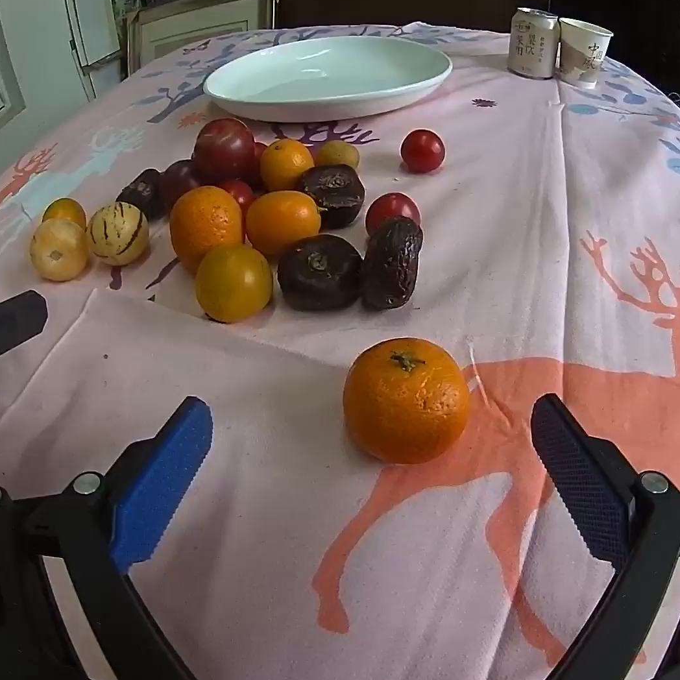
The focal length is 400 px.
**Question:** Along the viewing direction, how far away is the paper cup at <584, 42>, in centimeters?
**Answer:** 36.9

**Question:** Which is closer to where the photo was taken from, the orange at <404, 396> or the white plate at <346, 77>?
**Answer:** orange

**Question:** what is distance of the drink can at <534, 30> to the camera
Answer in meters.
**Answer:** 0.387

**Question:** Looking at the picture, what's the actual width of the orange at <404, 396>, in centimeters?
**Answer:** 4.2

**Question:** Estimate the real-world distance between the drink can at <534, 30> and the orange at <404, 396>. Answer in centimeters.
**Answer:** 47.6

